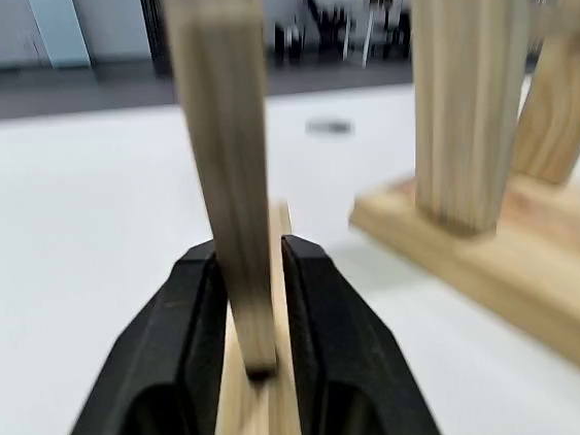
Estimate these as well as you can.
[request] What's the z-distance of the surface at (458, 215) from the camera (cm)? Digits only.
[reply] 17.1
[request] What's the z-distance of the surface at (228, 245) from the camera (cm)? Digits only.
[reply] 7.1
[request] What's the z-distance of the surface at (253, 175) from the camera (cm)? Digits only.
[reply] 6.3
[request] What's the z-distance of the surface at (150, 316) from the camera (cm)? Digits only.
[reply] 5.9
